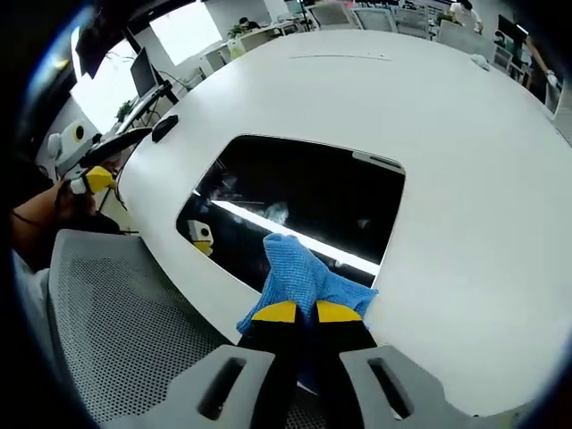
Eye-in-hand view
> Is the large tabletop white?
Yes, the large tabletop is white.
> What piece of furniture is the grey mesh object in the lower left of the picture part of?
It looks like part of an office chair.
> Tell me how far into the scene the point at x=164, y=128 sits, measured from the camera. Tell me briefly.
I'd estimate 39.3 centimeters.
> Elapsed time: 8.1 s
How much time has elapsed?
The elapsed time is 8.1 s.
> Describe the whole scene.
A gripper with yellow tips holds a blue cloth at the edge of a shiny black panel lying on a white table. A grey mesh chair is at the lower left, and another yellow-tipped device is at the left edge. Behind the table is a bright office with more chairs, desks and people.
